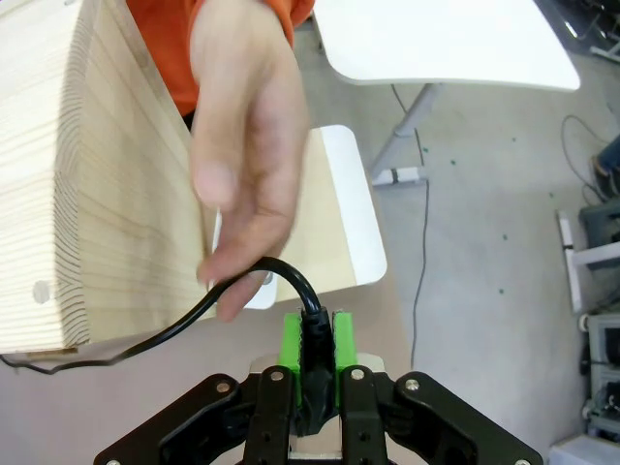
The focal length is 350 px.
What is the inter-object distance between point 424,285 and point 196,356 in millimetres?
1138

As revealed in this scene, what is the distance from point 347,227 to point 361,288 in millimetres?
90

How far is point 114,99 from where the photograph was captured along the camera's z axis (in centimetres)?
16.4

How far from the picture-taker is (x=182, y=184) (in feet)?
1.059

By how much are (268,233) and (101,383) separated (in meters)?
0.391

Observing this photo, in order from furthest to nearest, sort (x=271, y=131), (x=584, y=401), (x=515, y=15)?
(x=584, y=401) > (x=515, y=15) > (x=271, y=131)

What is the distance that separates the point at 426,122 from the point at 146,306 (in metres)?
1.607

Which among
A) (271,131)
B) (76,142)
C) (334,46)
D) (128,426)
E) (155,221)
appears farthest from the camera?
(334,46)

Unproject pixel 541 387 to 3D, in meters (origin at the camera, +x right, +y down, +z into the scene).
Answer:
(1.104, 0.699, 1.323)

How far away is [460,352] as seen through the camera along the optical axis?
1329mm

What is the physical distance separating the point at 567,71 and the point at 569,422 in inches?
66.94

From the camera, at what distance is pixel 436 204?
4.745 ft

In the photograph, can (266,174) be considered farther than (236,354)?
No

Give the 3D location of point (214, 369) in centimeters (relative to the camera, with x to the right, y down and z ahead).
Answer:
(-12.1, 16.1, 41.4)

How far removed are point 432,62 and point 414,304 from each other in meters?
1.012

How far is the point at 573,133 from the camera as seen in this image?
1.638 m

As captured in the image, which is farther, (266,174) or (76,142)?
(266,174)

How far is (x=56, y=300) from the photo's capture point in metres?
0.095

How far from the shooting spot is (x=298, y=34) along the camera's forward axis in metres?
1.593

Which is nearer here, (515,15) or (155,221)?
(155,221)

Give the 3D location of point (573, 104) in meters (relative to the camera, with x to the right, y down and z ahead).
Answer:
(1.699, -0.890, 1.692)

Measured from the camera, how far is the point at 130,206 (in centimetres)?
17.7

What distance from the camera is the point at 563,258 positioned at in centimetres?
146.1
